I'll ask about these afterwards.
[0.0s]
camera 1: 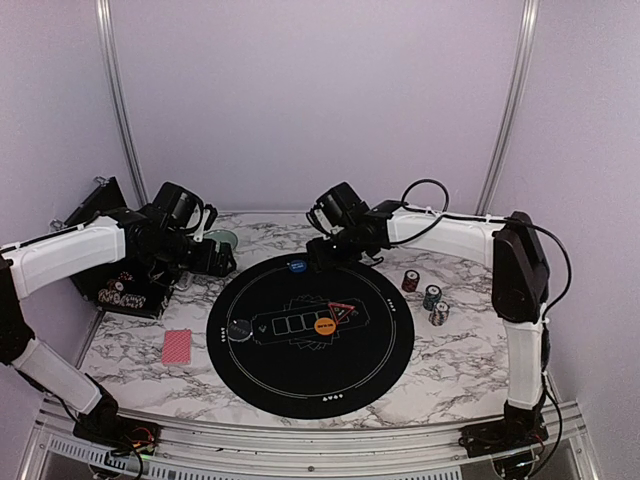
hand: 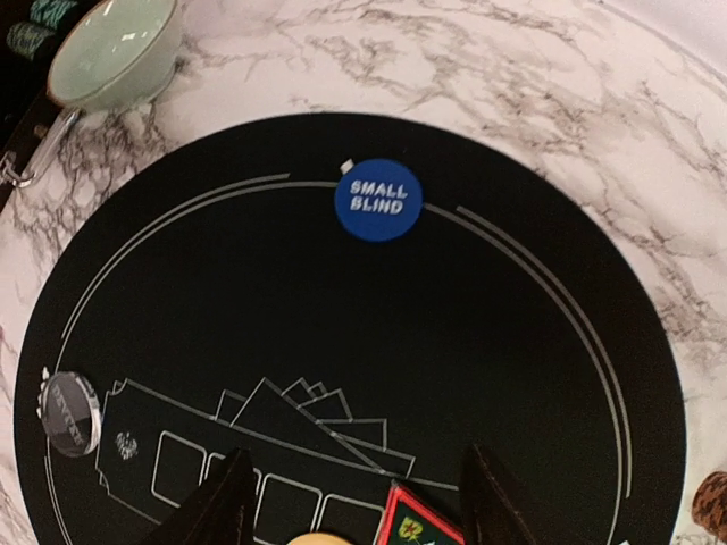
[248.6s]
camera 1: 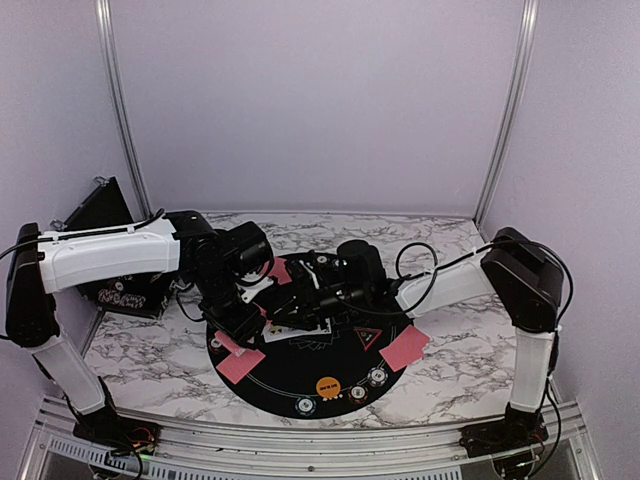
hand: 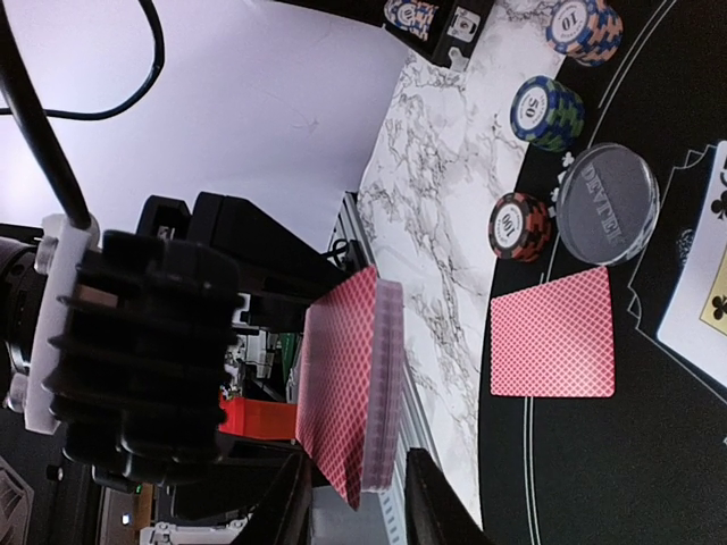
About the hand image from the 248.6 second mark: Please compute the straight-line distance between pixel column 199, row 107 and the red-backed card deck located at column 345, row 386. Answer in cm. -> about 54 cm
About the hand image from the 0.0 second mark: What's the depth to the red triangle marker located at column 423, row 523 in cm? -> about 17 cm
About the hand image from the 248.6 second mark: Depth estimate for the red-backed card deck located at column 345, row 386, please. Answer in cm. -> about 11 cm
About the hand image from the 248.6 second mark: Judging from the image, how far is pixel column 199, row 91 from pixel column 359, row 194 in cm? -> about 29 cm
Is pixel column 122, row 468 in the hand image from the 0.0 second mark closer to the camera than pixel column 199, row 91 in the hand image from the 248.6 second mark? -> yes
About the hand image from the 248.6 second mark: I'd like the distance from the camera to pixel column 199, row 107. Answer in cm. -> about 52 cm
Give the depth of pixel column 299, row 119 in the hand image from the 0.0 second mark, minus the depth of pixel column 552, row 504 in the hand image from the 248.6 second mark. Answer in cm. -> 7 cm
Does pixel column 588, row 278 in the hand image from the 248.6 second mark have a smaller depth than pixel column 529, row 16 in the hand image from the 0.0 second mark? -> yes
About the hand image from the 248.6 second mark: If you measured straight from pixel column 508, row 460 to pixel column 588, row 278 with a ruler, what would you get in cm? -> about 12 cm
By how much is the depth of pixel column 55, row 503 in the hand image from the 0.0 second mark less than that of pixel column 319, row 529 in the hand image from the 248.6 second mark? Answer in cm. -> 35 cm
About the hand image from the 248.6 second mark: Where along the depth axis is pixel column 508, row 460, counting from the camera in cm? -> about 21 cm
